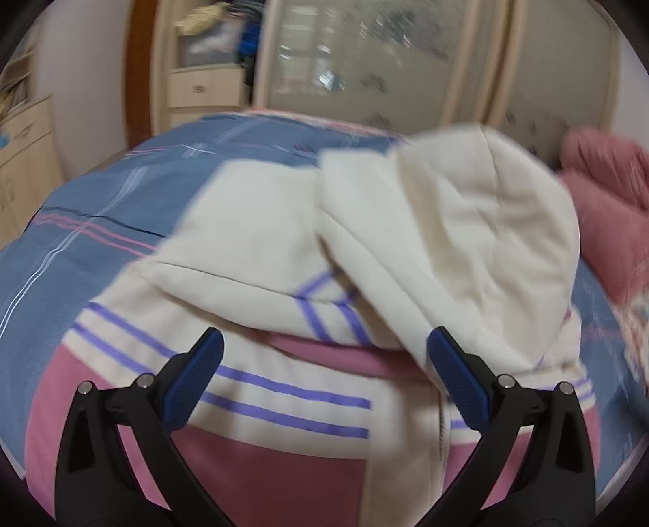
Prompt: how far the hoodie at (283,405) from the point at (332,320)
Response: about 6.0 centimetres

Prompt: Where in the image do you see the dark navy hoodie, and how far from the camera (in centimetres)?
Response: no dark navy hoodie in this image

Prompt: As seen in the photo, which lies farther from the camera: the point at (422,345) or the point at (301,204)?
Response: the point at (301,204)

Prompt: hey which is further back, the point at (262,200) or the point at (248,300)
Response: the point at (262,200)

